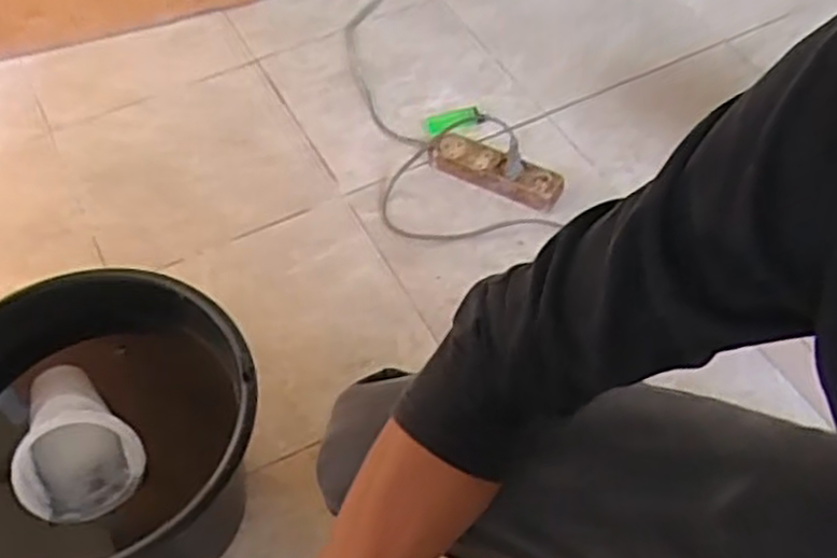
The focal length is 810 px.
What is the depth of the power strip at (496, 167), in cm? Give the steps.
Endpoints: (431, 144), (560, 197)
Physical size ≈ 17.5 cm
Size in the image = √((560 − 431)² + (197 − 144)²) = 139 px
Distance from the camera = focal length × physical size ÷ size in the image = 810 × 17.5 ÷ 139 = 102.0 cm
